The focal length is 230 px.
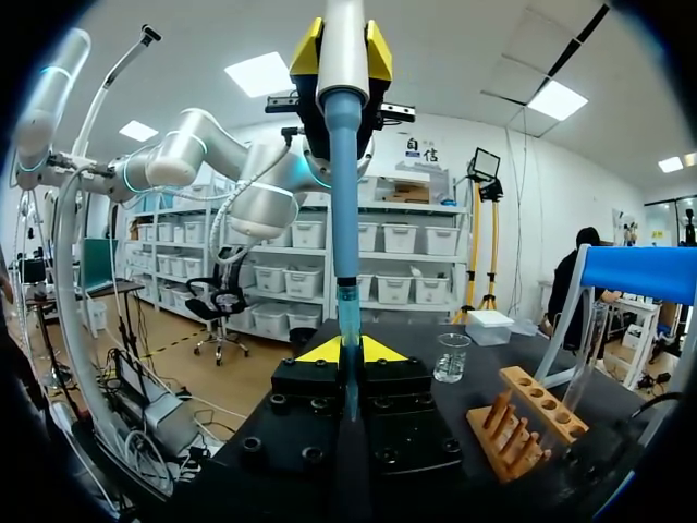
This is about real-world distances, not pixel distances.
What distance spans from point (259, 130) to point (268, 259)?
1.761m

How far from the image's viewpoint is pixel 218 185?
2172 millimetres

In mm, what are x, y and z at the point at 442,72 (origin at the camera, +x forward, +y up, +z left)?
(1499, 1681, -826)

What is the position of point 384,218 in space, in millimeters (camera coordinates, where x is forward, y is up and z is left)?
(2295, 369, -322)

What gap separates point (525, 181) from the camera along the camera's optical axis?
6.996ft

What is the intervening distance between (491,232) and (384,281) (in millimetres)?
1380

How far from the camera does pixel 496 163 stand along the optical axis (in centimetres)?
154.7

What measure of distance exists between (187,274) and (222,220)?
32.08 inches

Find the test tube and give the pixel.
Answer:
[349, 381]

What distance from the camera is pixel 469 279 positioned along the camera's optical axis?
1.674m

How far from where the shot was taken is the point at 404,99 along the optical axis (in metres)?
2.067

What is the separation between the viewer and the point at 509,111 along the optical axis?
1792 mm

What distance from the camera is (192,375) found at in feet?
4.034

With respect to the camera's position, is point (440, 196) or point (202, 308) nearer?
point (202, 308)

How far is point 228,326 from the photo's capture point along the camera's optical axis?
2121mm

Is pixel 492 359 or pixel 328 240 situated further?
pixel 328 240

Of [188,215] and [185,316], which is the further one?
[188,215]

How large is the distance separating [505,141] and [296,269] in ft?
9.506
